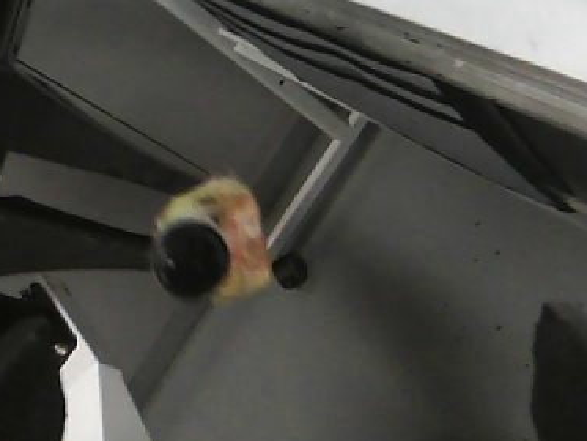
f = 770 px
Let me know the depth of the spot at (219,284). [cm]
Roughly 15 centimetres
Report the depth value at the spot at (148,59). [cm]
Roughly 113 centimetres
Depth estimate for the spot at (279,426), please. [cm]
Roughly 133 centimetres
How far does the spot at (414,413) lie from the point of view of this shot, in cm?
Roughly 119 centimetres
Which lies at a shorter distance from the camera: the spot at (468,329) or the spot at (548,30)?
The spot at (548,30)
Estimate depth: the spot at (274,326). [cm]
Roughly 141 centimetres
